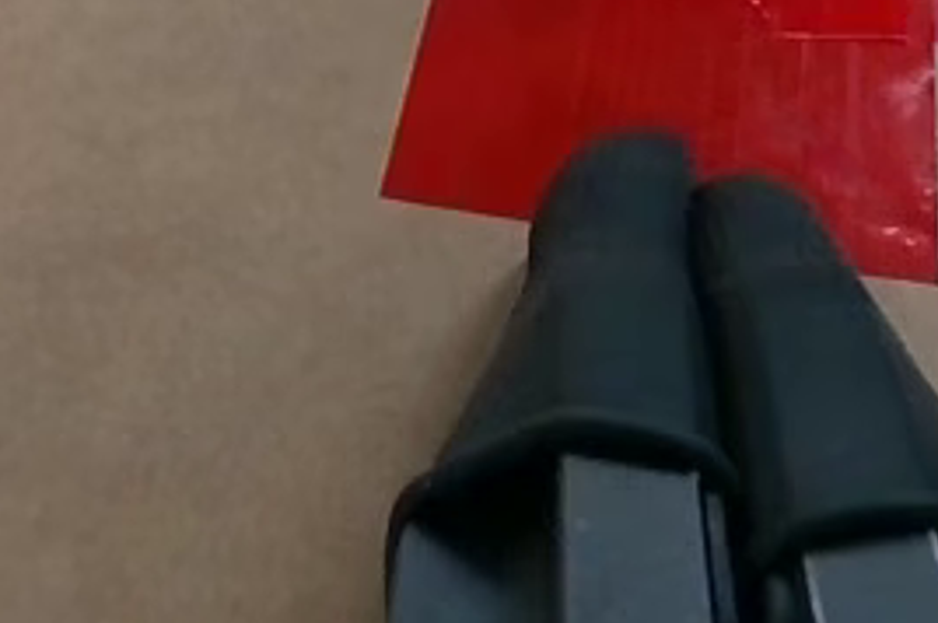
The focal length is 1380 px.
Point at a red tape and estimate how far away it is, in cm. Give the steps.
Pixel: (684, 29)
Edge pixels: (428, 0), (936, 80)
Span in pixels = √((936 - 428)² + (80 - 0)²) = 514 px
Physical span ≈ 4.5 cm
Depth = focal length · physical span / span in pixels = 1380 · 4.5 / 514 = 12.1 cm
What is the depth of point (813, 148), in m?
0.115
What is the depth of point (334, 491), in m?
0.090
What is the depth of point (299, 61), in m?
0.115
